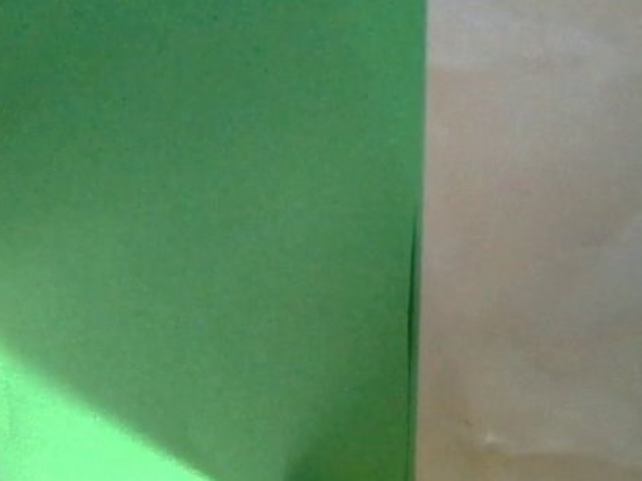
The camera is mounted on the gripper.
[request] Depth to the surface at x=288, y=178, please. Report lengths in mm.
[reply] Estimated at 75 mm.
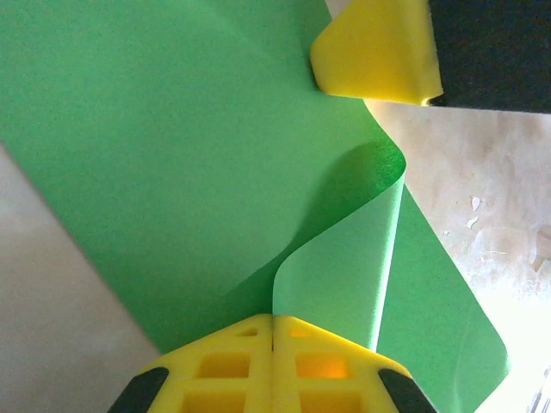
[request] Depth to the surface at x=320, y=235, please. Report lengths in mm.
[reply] Estimated at 105 mm.
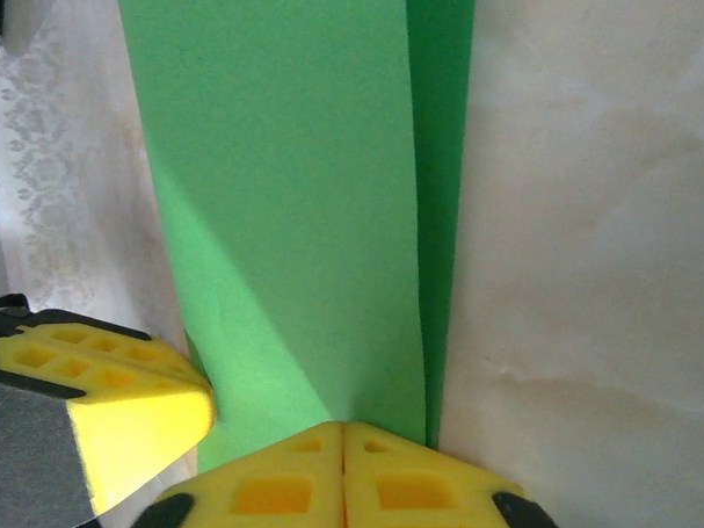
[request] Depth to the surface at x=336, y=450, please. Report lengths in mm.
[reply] Estimated at 76 mm.
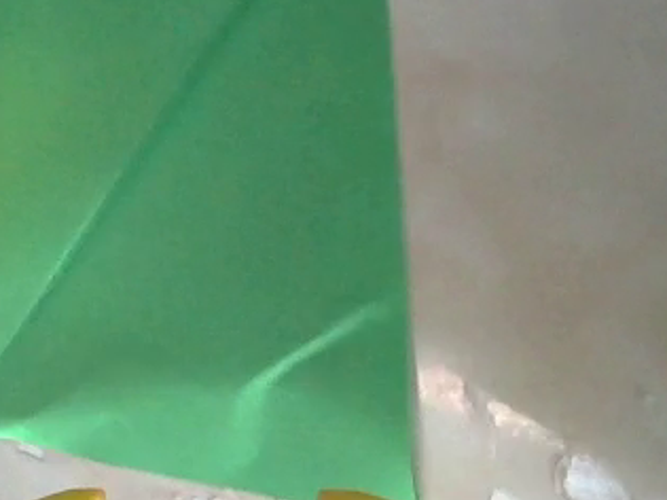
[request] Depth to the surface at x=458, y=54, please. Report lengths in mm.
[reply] Estimated at 105 mm.
